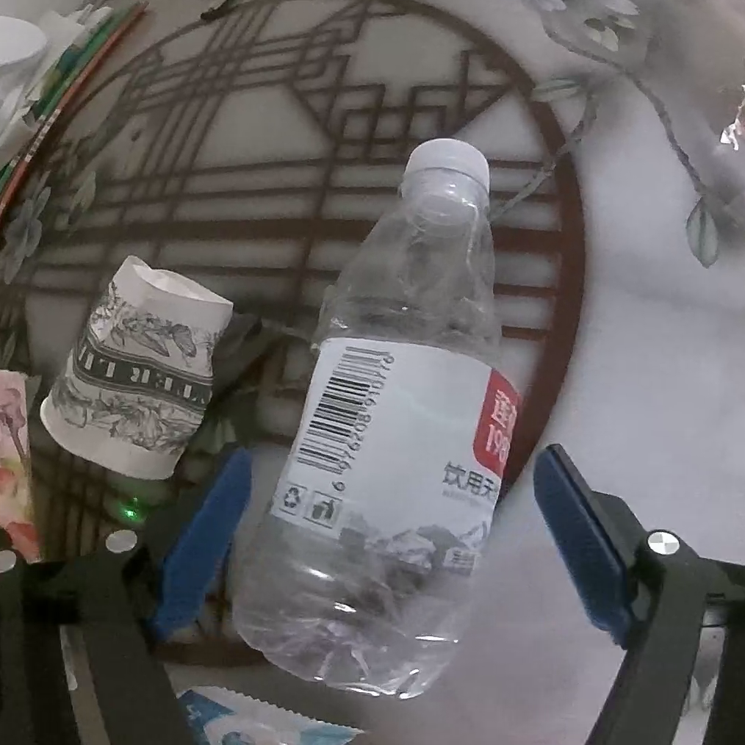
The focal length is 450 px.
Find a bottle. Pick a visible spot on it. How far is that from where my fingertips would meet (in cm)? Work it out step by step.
Where the fingertips would meet: at (395, 460), depth ≈ 12.9 cm
Bottle: at (356, 571), depth ≈ 9.2 cm
Ahead = object depth − fingertip depth = 9.2 − 12.9 = -3.7 cm
Right of the fingertips ≈ -0.9 cm
Down from the fingertips ≈ 1.7 cm
Total distance = √(ahead² + right² + down²) = √((-3.7)² + (-0.9)² + 1.7²) = 4.2 cm
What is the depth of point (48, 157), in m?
0.28
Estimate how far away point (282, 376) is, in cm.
17.2
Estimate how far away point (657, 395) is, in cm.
13.9
